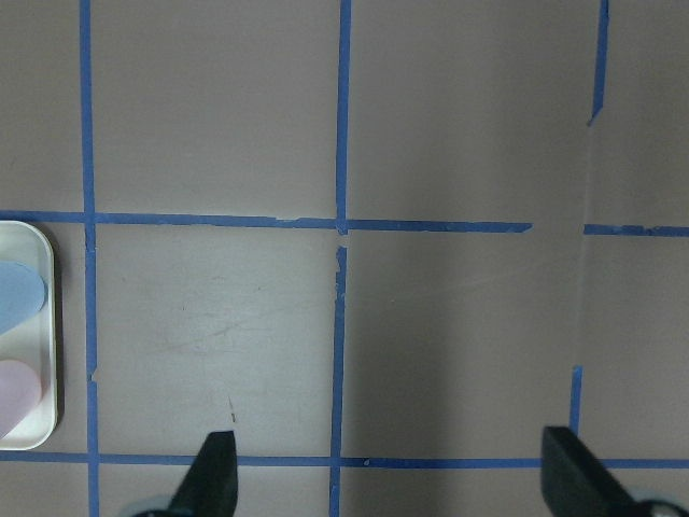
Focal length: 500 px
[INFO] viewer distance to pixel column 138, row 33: 46 centimeters
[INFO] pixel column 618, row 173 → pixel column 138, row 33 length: 47 centimeters
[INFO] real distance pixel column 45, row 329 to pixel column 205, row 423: 18 centimeters
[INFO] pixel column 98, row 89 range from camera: 47 centimeters
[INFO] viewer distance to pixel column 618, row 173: 48 centimeters
